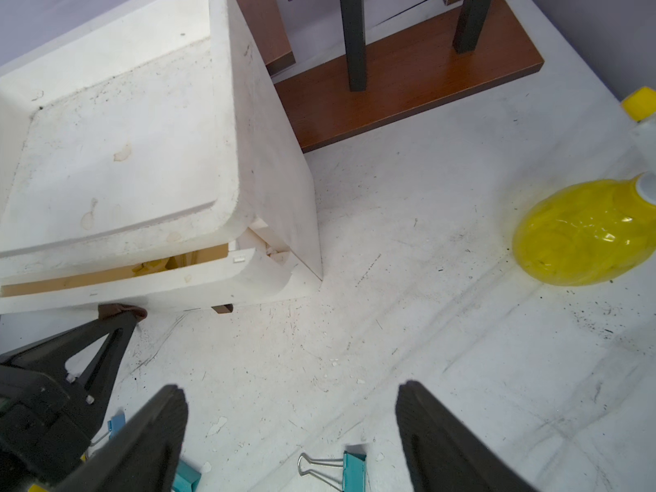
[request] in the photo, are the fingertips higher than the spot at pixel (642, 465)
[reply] Yes.
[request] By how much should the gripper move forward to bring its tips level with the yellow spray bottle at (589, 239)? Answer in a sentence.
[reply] The along-axis distance from the fingertips to the yellow spray bottle at (589, 239) works out to 0.153 meters.
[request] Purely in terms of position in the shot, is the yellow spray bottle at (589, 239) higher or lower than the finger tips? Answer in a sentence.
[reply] The yellow spray bottle at (589, 239) is higher in the shot.
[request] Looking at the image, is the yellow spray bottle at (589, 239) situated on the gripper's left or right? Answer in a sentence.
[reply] To center on the yellow spray bottle at (589, 239), the arm must translate right.
